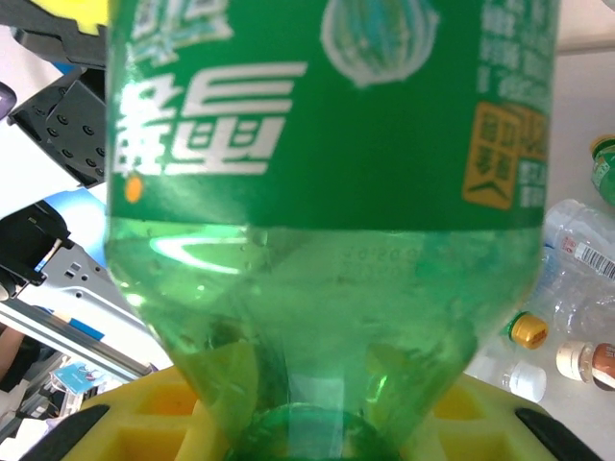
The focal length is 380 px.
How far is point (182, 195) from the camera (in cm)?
5.0
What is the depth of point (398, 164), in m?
0.047
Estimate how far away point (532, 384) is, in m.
0.314
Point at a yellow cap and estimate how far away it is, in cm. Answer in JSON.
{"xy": [530, 330], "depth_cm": 33.9}
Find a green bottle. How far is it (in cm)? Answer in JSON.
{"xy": [602, 148], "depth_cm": 42.5}
